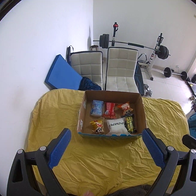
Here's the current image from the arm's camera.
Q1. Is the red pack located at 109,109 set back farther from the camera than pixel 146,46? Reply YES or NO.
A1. NO.

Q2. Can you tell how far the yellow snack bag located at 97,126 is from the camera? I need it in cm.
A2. 43.8 cm.

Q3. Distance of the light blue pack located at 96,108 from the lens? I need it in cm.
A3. 51.0 cm.

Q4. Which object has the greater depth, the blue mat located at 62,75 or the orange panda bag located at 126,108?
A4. The blue mat.

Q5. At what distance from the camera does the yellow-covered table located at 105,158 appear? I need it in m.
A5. 0.389 m.

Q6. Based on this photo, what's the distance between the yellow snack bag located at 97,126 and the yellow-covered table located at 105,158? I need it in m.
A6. 0.174 m.

